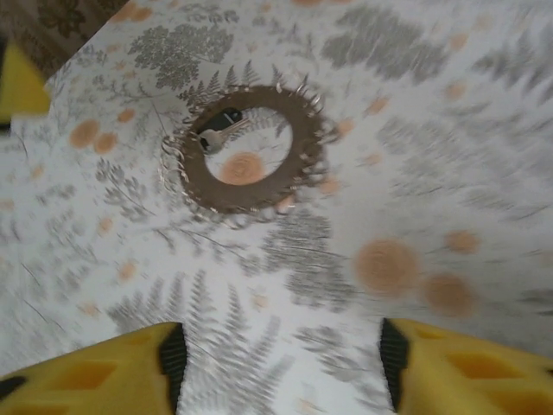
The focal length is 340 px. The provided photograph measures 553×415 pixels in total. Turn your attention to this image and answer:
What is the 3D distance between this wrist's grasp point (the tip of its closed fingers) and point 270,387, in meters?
0.152

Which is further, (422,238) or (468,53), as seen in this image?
(468,53)

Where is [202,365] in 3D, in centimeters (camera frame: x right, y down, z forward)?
(-5.4, 11.2, 23.9)

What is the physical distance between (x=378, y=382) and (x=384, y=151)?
0.169 metres

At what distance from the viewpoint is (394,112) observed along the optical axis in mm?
286

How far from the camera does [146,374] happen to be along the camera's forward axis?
6.9 cm

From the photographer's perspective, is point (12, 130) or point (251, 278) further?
point (12, 130)

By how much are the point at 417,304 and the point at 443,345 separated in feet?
0.525

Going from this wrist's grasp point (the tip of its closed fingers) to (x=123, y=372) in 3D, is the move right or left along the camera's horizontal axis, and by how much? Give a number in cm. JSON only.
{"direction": "left", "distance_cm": 3.1}

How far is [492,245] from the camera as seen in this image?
221 mm

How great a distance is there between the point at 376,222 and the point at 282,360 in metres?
0.117

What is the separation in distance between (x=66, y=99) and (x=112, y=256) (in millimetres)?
252

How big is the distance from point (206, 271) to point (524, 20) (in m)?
0.347

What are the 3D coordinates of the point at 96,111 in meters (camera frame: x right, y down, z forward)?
(-0.219, -0.115, 0.400)

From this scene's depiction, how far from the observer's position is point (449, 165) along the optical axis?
0.253m

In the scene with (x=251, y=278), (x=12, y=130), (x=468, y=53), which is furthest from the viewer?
(x=12, y=130)

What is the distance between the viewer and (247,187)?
29.3 centimetres

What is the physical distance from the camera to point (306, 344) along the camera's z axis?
22.6cm

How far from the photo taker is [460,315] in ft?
0.686

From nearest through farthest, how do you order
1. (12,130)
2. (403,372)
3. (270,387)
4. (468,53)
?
1. (403,372)
2. (270,387)
3. (468,53)
4. (12,130)

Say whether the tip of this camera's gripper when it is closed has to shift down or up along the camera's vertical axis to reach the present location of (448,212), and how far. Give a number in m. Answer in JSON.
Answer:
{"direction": "up", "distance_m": 0.032}

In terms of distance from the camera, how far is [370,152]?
0.276 m

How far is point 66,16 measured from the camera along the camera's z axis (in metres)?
0.512

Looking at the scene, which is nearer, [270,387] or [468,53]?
[270,387]

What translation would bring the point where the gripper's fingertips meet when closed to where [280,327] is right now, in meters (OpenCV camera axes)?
(0.000, 0.048, 0.142)

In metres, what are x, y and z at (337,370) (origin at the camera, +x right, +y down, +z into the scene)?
(0.037, 0.104, 0.214)

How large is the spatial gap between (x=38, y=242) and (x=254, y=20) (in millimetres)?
336
